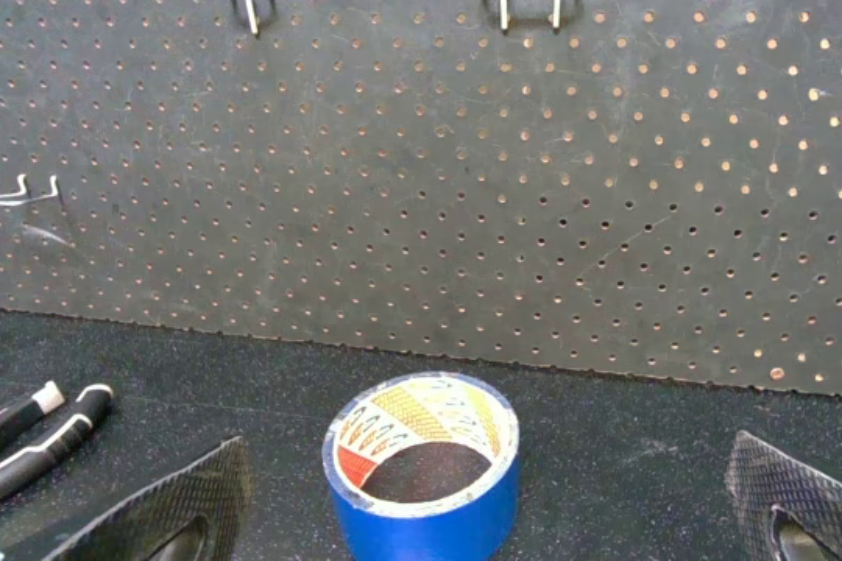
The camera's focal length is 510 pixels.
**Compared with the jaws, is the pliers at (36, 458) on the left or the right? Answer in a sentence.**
Aligning the TCP with the pliers at (36, 458) requires a shift to the left.

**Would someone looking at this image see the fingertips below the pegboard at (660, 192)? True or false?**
True.

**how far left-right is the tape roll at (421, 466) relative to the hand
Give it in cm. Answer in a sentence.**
Centering the tool tip on the tape roll at (421, 466) calls for a sideways translation of 4.1 cm left.

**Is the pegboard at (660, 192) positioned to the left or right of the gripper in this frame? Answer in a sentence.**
Horizontally, the pegboard at (660, 192) is offset from the gripper to the right.

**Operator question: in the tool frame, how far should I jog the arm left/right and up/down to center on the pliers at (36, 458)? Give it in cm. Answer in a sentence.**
The sideways and vertical offset from the gripper's axis to the pliers at (36, 458) is 25.5 cm left and 14.5 cm down.

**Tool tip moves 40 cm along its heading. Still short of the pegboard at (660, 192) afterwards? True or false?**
false

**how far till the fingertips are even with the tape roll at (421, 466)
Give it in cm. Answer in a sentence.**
Projected onto the approach axis, the distance from the fingertips to the tape roll at (421, 466) comes to 12.9 cm.

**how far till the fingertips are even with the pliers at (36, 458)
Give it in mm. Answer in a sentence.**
Ignoring sideways offset, the pliers at (36, 458) is ahead of the fingertips along the gripper's axis by 125 mm.

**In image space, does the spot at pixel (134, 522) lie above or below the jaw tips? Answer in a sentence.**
In the frame, the spot at pixel (134, 522) is below the jaw tips.

